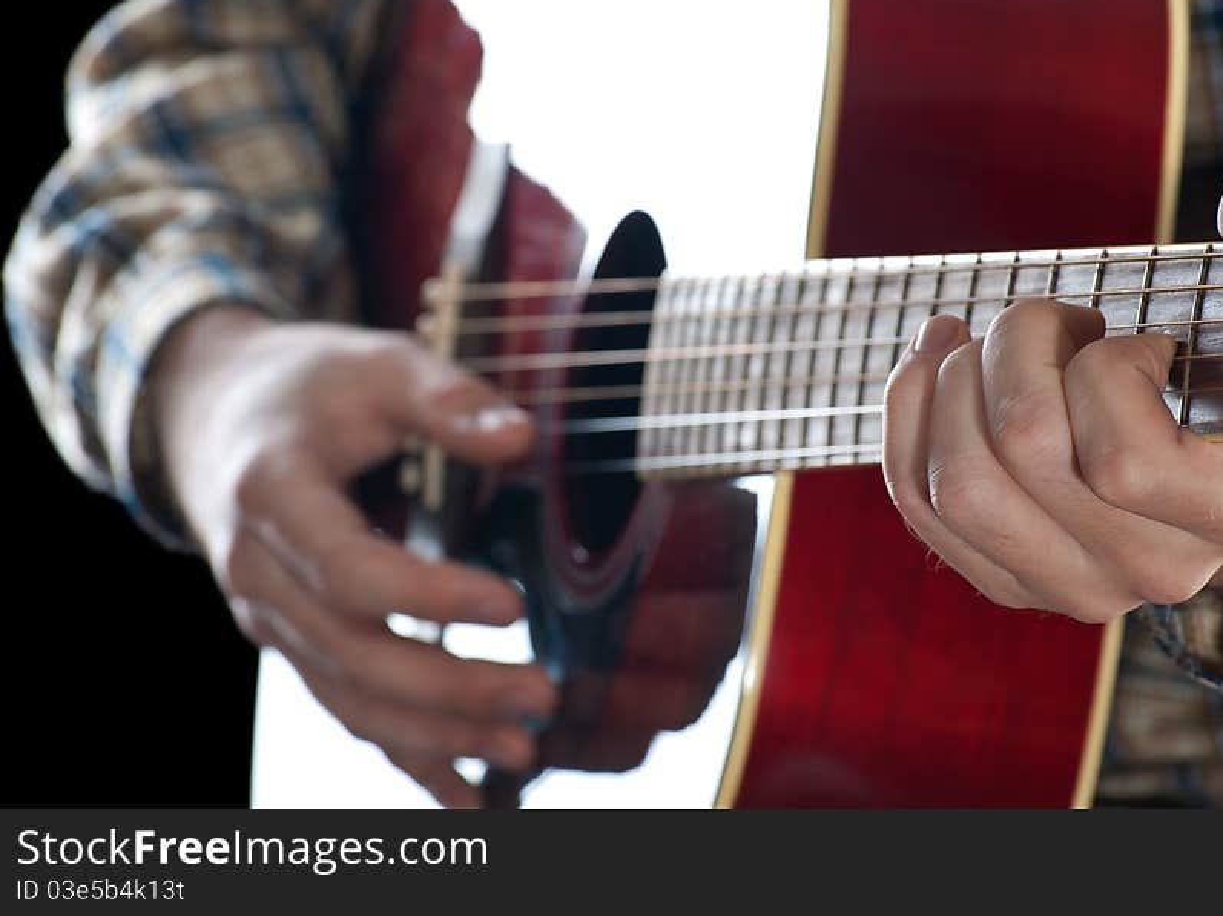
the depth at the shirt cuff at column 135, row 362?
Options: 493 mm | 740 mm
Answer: 740 mm
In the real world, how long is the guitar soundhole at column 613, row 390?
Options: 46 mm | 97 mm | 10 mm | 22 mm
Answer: 97 mm
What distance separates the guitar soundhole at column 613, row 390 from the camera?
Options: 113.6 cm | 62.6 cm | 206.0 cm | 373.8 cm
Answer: 62.6 cm
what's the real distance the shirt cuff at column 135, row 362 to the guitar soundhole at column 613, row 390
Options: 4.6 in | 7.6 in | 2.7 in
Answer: 7.6 in
